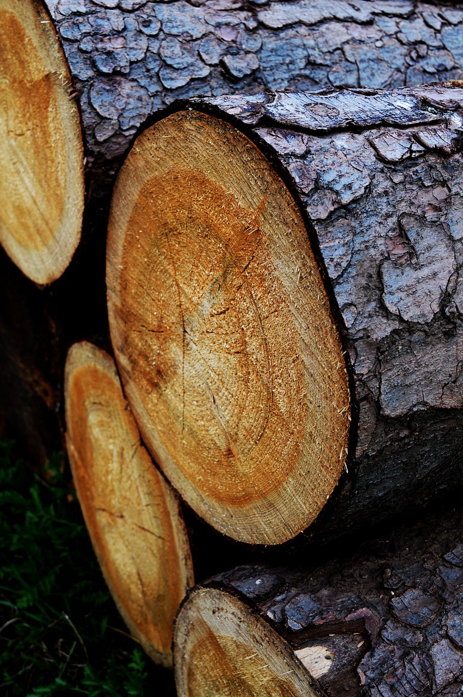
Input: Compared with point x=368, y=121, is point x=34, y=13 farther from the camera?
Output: yes
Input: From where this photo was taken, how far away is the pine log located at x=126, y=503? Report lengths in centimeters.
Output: 76.0 cm
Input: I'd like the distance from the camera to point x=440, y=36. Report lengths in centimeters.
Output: 78.9 cm
